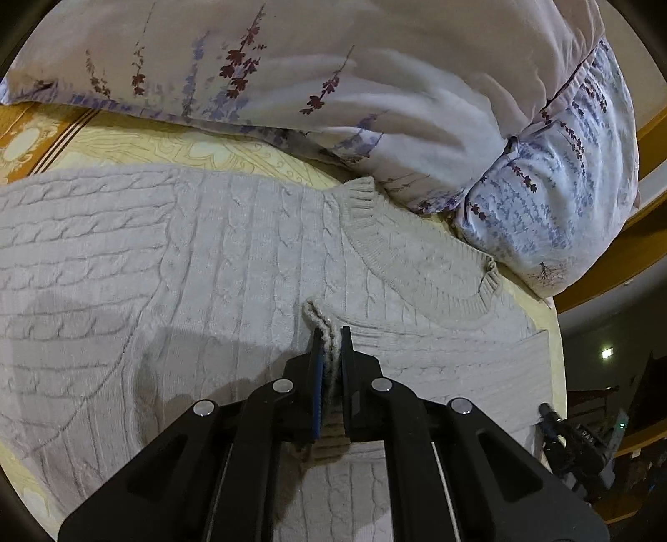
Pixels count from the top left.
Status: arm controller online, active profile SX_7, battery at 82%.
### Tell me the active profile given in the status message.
SX_7

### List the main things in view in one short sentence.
A cable-knit sweater, floral pillows, a yellow patterned bed cover and a black gripper are in view.

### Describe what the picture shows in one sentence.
A black gripper is pinching up a fold of a pale knitted sweater laid out on a bed below floral-patterned bedding.

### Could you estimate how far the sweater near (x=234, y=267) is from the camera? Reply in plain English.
It's roughly 0.110 metres from the lens.

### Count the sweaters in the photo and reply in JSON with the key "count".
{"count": 1}

